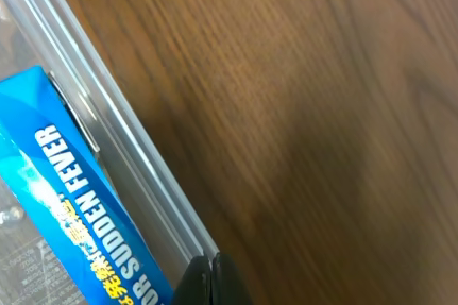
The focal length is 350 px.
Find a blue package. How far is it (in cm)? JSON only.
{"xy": [14, 117], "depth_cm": 8.8}
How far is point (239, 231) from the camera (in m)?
0.220
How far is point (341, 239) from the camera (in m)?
0.244
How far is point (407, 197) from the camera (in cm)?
26.6
